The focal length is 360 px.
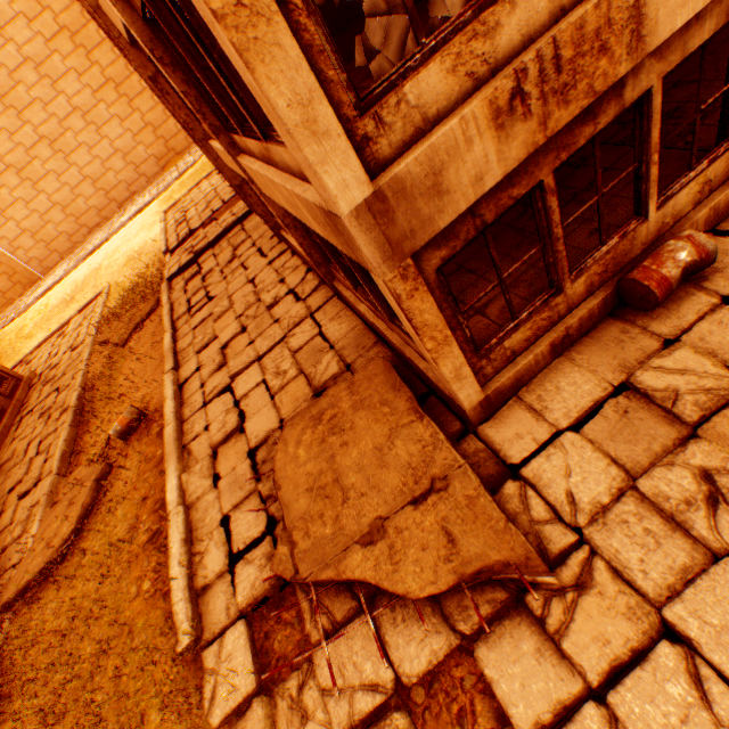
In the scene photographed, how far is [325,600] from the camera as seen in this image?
187 inches

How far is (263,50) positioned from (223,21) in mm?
225

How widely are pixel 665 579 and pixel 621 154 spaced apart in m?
6.37

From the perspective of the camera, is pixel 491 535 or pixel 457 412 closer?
pixel 491 535

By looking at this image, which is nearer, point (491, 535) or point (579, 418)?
point (491, 535)

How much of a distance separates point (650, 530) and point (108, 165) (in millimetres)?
47906

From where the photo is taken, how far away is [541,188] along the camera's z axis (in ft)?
11.9

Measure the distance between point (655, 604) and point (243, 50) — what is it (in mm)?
5203

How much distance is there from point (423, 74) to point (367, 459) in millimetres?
4158

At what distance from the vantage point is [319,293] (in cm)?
927

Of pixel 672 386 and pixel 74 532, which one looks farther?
pixel 74 532

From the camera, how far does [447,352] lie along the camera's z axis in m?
4.06

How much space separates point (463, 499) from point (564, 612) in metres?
1.31

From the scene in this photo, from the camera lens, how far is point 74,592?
696cm

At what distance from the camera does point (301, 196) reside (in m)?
3.59

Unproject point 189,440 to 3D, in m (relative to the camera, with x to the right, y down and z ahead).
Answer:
(-3.99, 1.73, 8.31)

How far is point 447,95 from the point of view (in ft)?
9.04

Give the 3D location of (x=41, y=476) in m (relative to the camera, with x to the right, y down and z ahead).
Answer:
(-11.07, 3.85, 12.49)

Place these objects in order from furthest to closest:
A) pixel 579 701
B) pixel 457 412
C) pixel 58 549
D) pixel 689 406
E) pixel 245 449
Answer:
1. pixel 58 549
2. pixel 245 449
3. pixel 457 412
4. pixel 689 406
5. pixel 579 701

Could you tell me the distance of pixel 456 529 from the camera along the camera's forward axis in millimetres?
3914

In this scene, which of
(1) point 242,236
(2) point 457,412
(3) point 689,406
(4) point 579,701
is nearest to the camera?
(4) point 579,701

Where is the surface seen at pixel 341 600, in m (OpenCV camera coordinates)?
(-0.30, 3.01, 4.64)

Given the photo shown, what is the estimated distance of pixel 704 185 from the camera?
4684 millimetres
